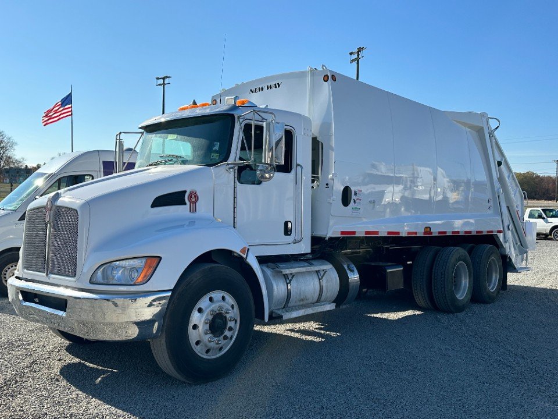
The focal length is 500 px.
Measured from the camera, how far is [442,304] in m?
8.21

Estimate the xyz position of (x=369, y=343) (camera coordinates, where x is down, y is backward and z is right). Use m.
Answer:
(1.67, -6.25, 1.14)

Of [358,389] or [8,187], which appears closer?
[358,389]

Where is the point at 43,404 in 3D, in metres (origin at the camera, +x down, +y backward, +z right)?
(1.65, -4.23, -1.99)

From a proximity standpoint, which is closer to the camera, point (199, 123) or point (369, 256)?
point (199, 123)

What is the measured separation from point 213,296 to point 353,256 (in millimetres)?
3699

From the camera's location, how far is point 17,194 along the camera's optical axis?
9.69m

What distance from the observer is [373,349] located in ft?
19.7

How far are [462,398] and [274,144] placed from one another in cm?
310

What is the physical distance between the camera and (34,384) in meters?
4.67

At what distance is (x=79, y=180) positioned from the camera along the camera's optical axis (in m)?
10.1

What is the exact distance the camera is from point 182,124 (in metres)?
6.00

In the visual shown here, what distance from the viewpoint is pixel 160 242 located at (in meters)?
4.49

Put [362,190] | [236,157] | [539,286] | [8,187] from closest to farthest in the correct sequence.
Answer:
[236,157], [362,190], [539,286], [8,187]

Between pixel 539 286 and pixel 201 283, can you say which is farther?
pixel 539 286

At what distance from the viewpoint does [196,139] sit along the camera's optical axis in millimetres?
5742

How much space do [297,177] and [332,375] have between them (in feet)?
8.00

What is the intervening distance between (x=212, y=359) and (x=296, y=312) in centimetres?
139

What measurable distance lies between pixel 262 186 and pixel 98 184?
1.82 meters

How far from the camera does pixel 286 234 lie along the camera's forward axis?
6199 mm

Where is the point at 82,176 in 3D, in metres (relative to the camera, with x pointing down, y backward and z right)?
(-0.67, -10.16, -4.00)

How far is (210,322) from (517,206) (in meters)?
8.21

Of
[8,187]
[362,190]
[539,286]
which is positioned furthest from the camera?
[8,187]
